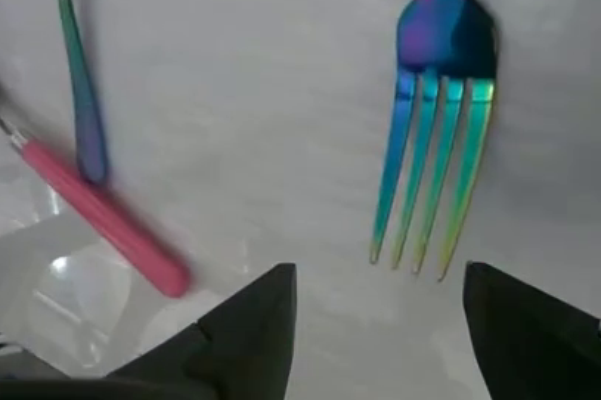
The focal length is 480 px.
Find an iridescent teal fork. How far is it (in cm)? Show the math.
Position in the image: (446, 47)
Endpoints: (394, 99), (490, 110)
Size in pixels = √((490 - 394)² + (110 - 99)²) = 97 px
Real size ≈ 2.3 cm
Distance from the camera = focal length · real size / size in pixels = 480 · 2.3 / 97 = 11.4 cm
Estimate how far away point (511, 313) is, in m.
0.083
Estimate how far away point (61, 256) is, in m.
0.273
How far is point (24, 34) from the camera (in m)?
0.202
